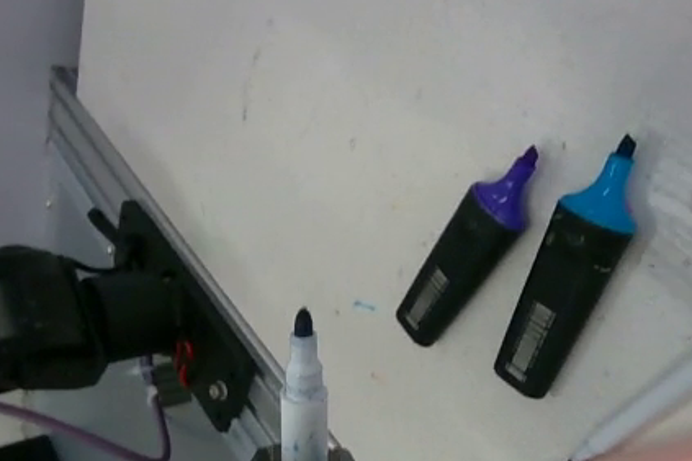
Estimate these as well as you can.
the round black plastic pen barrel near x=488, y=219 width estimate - 2.4 cm.
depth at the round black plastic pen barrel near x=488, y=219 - 23.8 cm.
